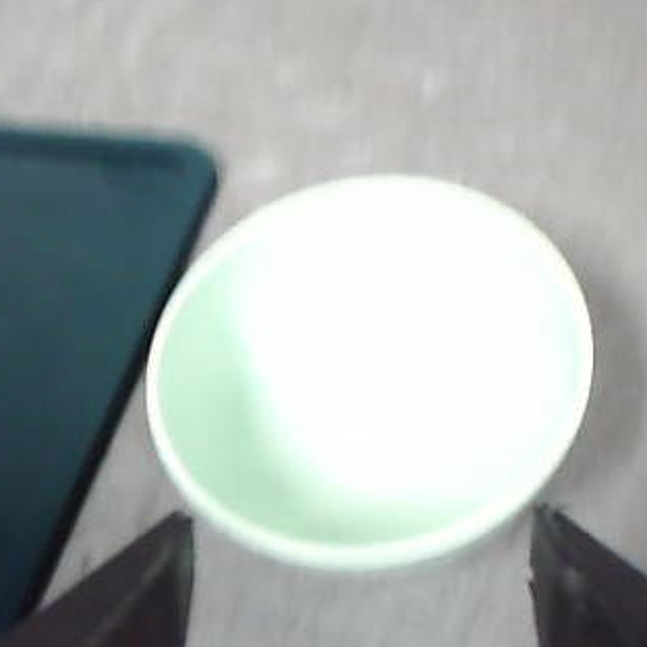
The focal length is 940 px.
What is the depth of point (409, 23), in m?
0.457
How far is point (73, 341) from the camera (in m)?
0.368
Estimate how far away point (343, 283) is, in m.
0.351
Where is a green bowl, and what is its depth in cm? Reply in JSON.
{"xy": [374, 372], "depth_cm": 34.7}
